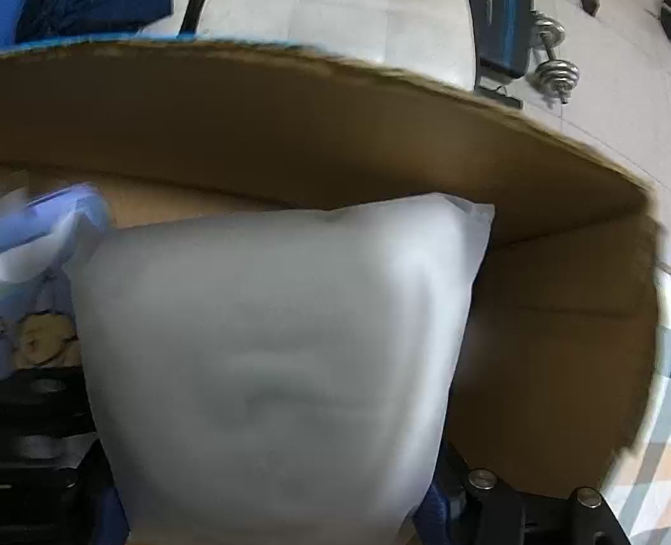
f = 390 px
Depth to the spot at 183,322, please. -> Roughly 6.8 centimetres.
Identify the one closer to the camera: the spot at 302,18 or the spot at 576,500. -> The spot at 576,500.
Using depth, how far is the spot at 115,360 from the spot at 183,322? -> Roughly 1.8 centimetres.
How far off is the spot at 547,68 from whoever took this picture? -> Roughly 85.0 centimetres.
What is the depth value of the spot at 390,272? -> Roughly 7.2 centimetres.
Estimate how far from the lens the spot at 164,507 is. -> Roughly 7.5 centimetres.
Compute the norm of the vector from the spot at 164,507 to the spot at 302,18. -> Roughly 58.1 centimetres.
